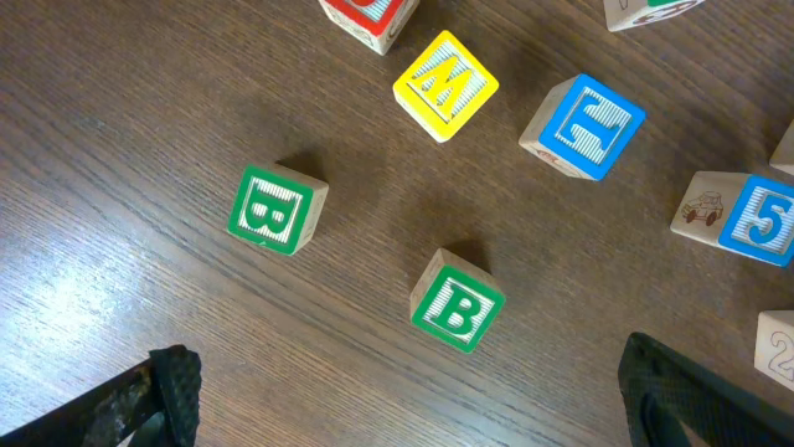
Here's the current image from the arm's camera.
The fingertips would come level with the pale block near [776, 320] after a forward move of 76 mm.
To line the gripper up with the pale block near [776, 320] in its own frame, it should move 176 mm right and 49 mm down.
